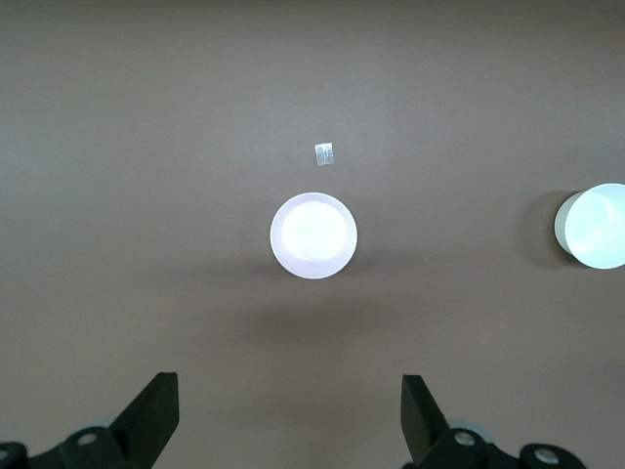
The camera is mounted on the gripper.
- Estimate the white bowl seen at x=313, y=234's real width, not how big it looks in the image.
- The white bowl seen at x=313, y=234 is approximately 0.13m in width.
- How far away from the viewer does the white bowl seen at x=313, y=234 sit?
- The distance from the camera to the white bowl seen at x=313, y=234 is 0.56m.
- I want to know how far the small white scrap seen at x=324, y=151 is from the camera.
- From the lens, the small white scrap seen at x=324, y=151 is about 0.55m away.
